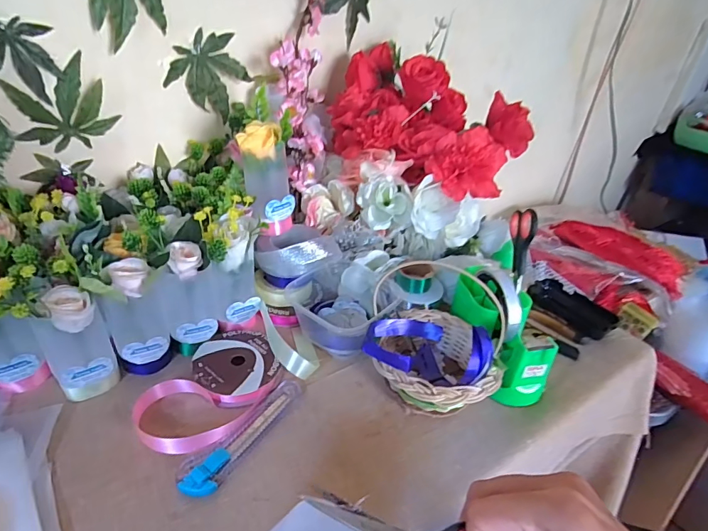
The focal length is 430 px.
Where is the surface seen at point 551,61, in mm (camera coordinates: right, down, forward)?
(458, -476, 1029)

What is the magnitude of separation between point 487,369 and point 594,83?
104.5 centimetres

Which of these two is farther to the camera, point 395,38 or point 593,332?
point 395,38

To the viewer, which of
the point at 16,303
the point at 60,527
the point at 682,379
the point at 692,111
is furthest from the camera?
the point at 692,111

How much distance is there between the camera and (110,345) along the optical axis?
451 millimetres

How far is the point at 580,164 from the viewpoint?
1251 millimetres

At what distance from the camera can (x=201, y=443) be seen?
1.339 feet

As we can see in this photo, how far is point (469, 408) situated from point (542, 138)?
3.114 feet

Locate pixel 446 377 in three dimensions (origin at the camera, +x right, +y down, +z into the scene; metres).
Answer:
(0.098, 0.119, 0.467)

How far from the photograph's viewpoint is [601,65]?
1.105 m

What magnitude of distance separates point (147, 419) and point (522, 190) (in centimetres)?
110.7

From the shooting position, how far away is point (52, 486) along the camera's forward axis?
35.7 cm

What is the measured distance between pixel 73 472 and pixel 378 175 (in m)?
0.454

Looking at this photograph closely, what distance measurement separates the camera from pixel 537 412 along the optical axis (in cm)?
46.1

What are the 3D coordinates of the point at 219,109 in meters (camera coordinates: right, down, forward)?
(-0.183, -0.212, 0.580)

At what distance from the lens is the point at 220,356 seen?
47.4 cm

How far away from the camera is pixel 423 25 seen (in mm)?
729

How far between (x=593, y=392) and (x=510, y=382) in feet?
0.350

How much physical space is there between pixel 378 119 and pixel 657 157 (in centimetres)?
138.1

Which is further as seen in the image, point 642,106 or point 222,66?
point 642,106

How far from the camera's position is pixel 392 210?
577 millimetres

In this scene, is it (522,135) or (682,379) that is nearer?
(522,135)

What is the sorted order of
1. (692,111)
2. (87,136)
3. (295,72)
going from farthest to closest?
(692,111) > (295,72) > (87,136)
